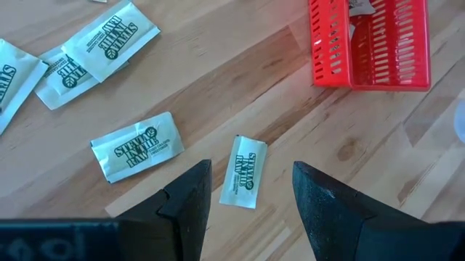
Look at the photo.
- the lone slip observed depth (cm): 22
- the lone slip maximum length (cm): 6
